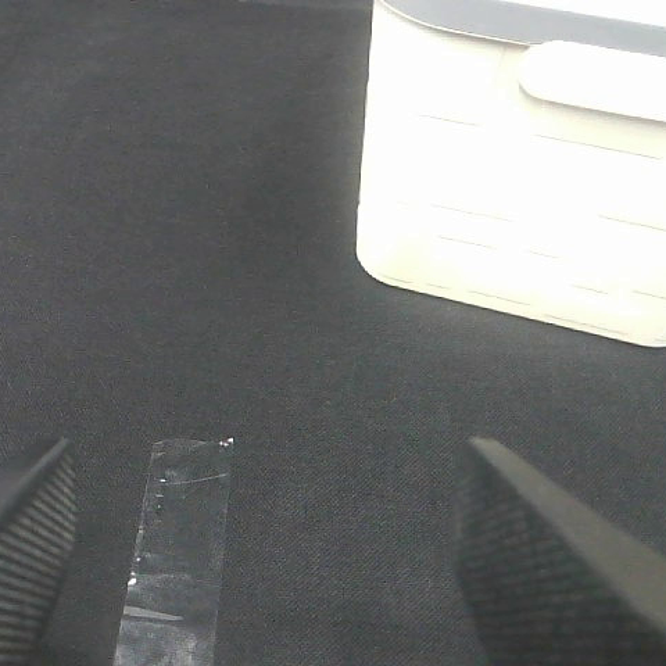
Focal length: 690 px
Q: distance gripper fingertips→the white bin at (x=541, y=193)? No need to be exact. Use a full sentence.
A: Measured at the fingertips, my distance to the white bin at (x=541, y=193) is 28 cm.
